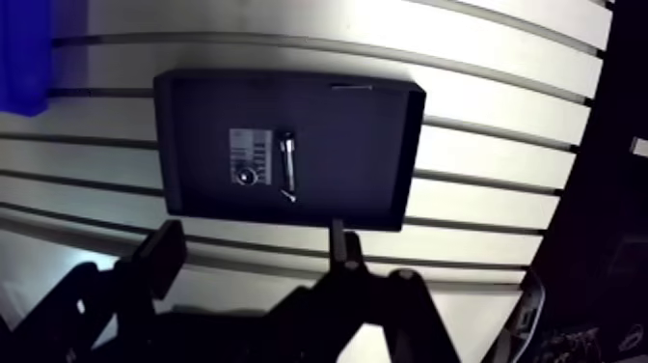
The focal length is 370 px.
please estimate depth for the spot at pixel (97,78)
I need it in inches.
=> 11.2 inches
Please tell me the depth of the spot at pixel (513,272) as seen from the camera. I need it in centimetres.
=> 37.9 centimetres
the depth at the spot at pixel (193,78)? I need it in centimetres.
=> 28.2 centimetres
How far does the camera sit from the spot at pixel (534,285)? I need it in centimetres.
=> 38.8 centimetres
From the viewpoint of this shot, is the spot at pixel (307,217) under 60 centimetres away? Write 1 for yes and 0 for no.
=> 1
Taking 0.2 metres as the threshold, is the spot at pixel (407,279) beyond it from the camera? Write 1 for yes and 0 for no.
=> 0
